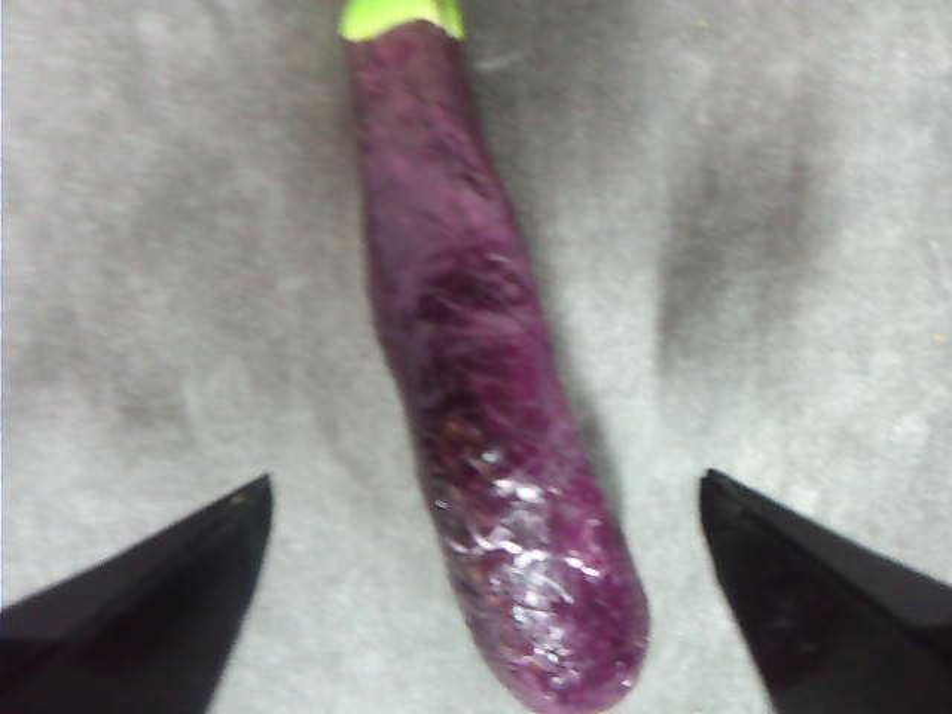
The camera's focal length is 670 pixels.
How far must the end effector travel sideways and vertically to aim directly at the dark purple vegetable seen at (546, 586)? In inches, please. The move is 0.4 inches to the right and 0.5 inches down.
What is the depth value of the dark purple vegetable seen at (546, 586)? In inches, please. The dark purple vegetable seen at (546, 586) sits about 5.0 inches away.
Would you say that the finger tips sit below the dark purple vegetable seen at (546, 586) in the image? No.
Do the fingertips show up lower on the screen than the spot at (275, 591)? No.
